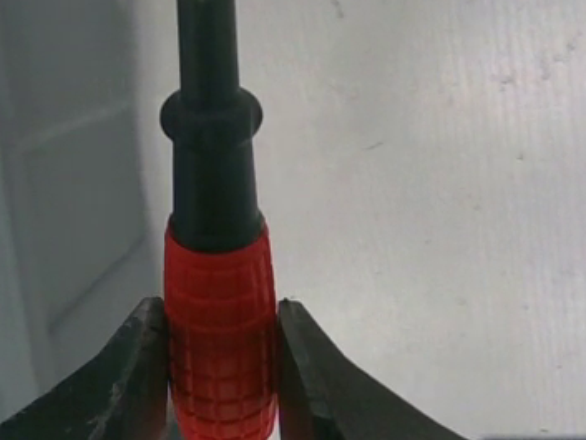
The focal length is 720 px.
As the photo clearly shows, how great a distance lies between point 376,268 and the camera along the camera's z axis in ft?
1.213

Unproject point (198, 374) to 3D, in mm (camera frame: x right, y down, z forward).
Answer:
(-18, 29, 136)

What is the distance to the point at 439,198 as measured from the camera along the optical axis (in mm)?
355

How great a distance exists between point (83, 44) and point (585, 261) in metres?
0.252

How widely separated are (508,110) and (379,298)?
4.39 inches

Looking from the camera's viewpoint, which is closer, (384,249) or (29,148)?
(29,148)

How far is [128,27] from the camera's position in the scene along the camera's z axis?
34.4 cm

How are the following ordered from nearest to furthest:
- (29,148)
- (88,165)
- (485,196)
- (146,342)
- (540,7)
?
(146,342) → (29,148) → (88,165) → (540,7) → (485,196)

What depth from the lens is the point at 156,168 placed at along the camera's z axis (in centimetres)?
36.9

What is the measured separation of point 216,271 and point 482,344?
27.8 centimetres

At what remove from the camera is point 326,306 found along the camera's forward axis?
0.379m

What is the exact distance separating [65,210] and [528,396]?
0.254 m

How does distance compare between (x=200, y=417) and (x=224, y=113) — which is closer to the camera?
(x=224, y=113)

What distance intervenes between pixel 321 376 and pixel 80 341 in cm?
19.7

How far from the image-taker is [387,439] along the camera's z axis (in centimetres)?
7.6

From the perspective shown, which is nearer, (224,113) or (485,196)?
(224,113)

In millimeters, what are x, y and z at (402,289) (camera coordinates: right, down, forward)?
(55, 35, 371)

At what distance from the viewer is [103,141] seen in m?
0.309

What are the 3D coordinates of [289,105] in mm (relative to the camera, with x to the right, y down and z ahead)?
(-3, -56, 351)

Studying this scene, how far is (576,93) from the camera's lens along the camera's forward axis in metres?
0.333

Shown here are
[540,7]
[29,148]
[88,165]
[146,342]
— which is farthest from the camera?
[540,7]

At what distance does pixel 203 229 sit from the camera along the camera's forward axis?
0.401 ft

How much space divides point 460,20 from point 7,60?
20.3 centimetres
